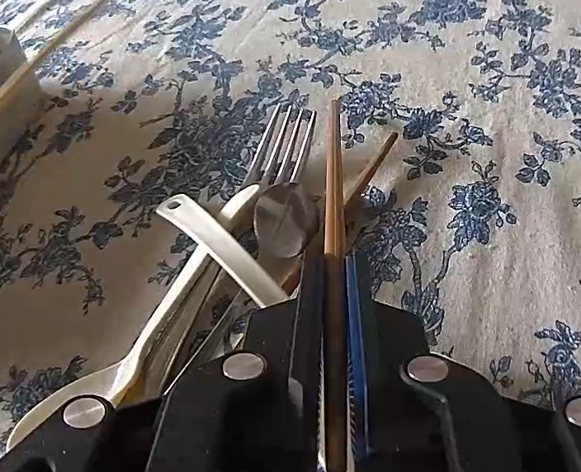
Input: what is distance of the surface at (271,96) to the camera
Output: 27.5 cm.
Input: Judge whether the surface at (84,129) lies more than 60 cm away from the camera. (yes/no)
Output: No.
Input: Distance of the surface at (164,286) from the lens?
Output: 21.5 cm.
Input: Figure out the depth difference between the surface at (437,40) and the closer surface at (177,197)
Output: 5.7 cm.
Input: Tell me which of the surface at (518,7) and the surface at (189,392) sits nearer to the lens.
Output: The surface at (189,392).
